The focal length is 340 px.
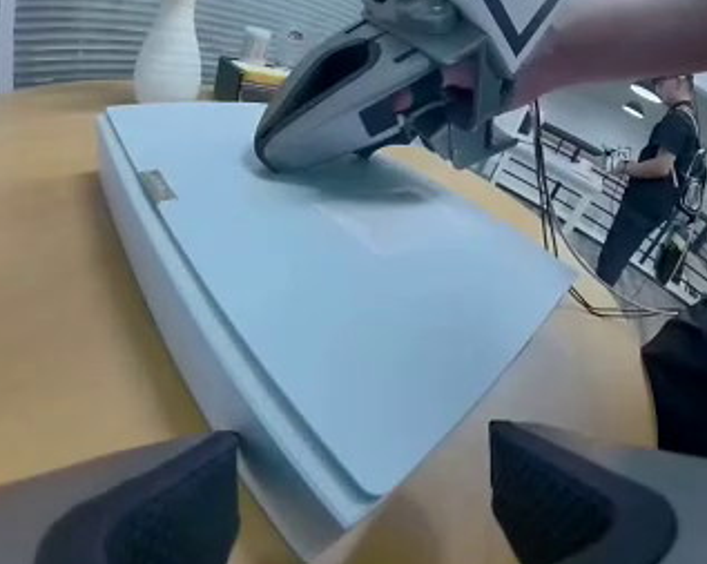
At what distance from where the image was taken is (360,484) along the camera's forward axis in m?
0.075

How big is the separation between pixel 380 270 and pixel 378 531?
107 millimetres

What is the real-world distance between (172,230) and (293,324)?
62 millimetres

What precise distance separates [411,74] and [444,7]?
0.041m

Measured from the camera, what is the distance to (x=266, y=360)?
0.110m

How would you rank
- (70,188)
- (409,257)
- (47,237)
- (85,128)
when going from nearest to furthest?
(409,257)
(47,237)
(70,188)
(85,128)

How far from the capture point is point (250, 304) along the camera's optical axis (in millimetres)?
123

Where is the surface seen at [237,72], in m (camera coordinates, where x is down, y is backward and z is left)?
(-0.349, -0.485, 0.197)

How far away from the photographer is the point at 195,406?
0.442 feet

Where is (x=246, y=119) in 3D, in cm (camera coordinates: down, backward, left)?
(-13.3, -25.1, 8.9)

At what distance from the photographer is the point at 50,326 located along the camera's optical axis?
13.5 cm

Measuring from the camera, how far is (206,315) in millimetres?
119

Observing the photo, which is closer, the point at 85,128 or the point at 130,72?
the point at 85,128

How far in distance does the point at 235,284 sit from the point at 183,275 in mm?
19

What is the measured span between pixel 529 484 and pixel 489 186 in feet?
2.290

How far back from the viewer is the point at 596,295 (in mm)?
366

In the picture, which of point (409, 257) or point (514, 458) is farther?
point (409, 257)

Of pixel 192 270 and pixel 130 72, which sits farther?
pixel 130 72

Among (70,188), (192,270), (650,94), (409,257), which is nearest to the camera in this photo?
(192,270)

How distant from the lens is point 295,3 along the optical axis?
802mm

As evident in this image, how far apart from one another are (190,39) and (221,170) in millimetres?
407

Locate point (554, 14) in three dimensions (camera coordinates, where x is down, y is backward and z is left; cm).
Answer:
(-14.4, -13.3, -10.9)

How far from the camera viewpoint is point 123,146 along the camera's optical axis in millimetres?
169
